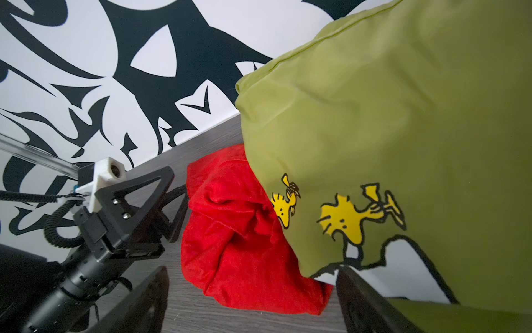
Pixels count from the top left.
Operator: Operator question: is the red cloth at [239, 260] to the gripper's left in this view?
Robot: yes
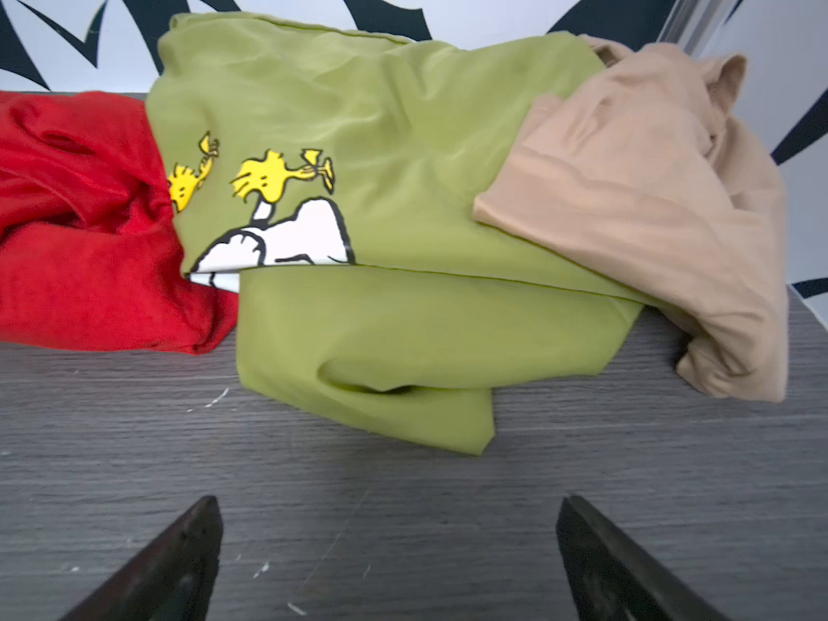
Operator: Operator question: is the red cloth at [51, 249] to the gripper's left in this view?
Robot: yes
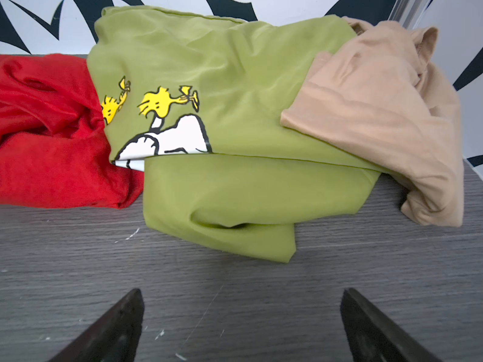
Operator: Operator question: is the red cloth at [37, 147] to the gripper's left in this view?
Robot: yes
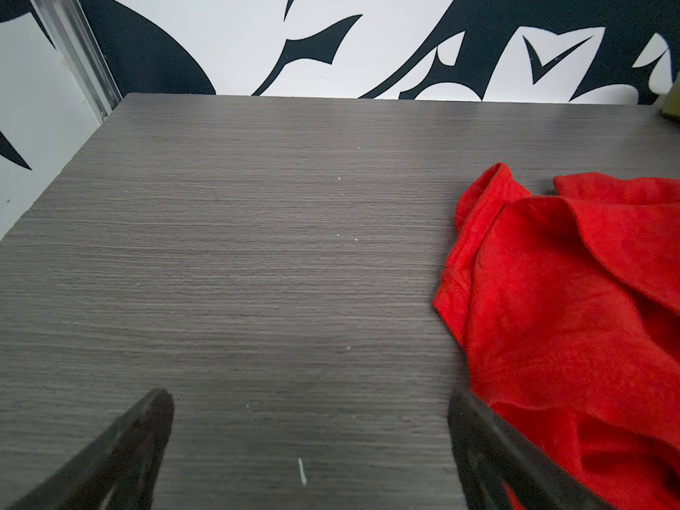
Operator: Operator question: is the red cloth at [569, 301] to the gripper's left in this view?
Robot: no
